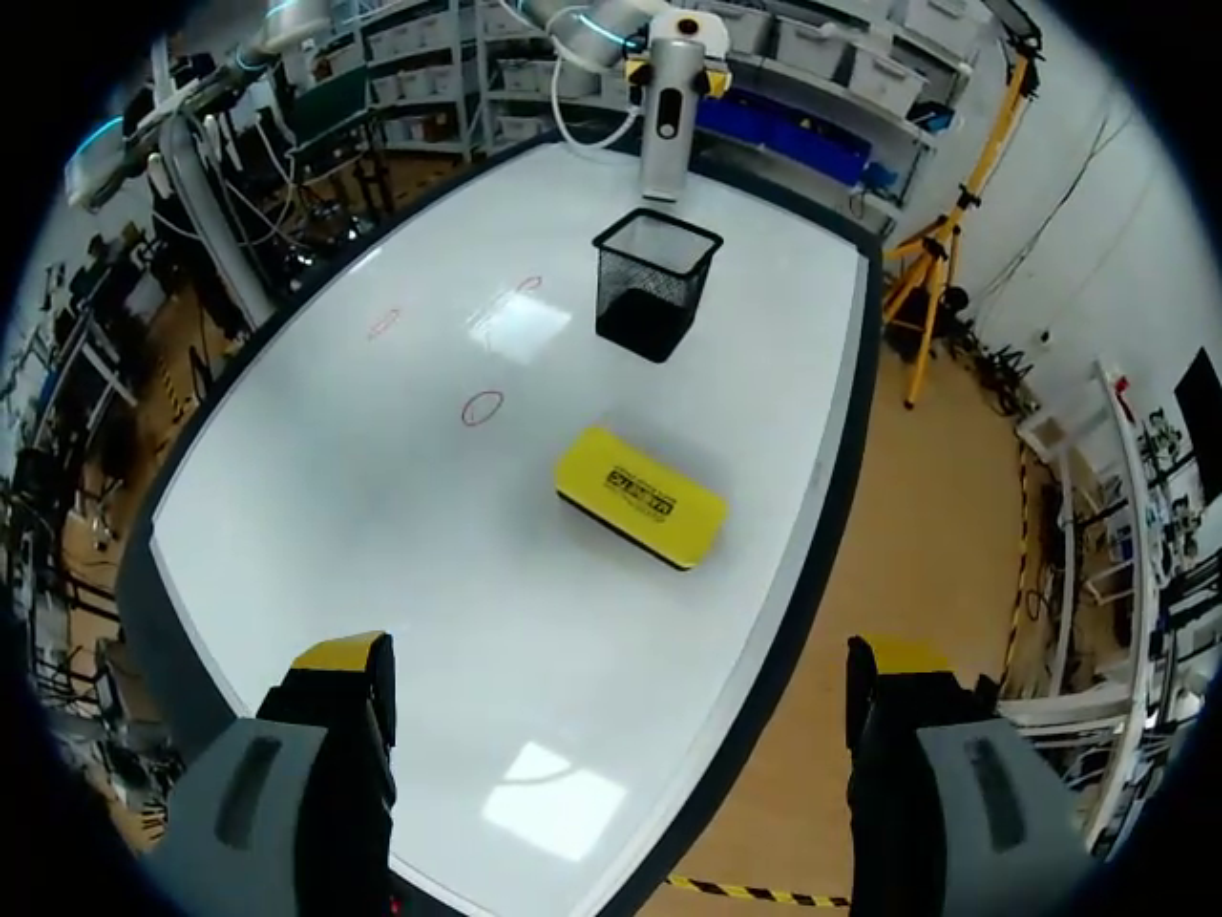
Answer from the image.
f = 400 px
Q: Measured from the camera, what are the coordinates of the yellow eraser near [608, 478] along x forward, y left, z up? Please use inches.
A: [10.1, 0.3, -0.3]
